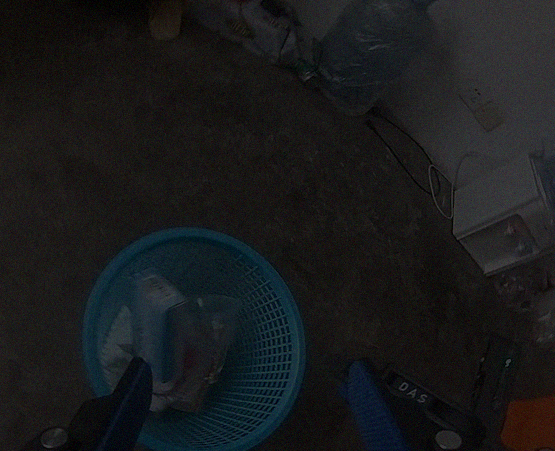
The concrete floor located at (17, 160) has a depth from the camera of 564mm.
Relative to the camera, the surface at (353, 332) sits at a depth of 821mm.
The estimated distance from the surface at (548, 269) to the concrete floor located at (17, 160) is 1857mm.
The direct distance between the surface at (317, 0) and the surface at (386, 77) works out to 406mm.
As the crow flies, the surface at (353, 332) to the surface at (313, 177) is 401mm.
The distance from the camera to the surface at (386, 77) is 1071mm.
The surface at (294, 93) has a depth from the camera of 1080mm.
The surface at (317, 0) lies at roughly 1164mm from the camera.
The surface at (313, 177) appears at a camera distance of 961mm.
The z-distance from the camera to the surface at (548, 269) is 1310mm.
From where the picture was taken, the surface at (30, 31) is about 680mm away.
